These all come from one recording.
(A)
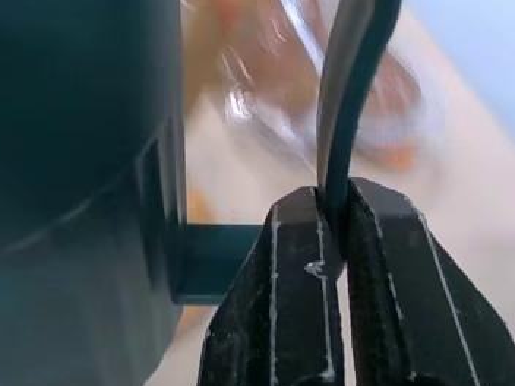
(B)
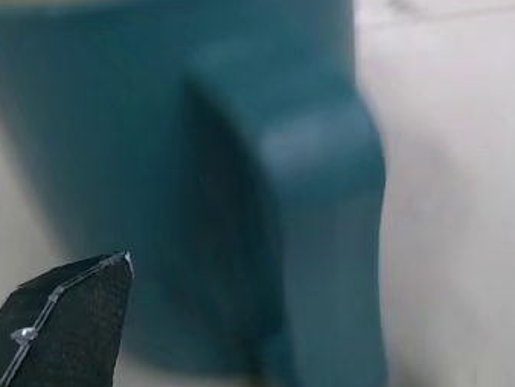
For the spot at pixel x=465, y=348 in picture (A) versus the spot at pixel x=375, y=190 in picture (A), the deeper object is the spot at pixel x=375, y=190 in picture (A).
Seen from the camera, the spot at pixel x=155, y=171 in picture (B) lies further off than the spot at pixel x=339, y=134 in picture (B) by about two centimetres.
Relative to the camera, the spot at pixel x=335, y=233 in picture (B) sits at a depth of nine centimetres.
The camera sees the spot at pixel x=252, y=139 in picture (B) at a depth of eight centimetres.
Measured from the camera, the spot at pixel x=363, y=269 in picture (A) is eight centimetres away.
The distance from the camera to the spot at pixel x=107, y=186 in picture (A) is eight centimetres.
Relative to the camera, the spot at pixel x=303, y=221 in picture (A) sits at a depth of eight centimetres.
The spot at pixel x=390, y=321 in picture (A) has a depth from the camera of seven centimetres.
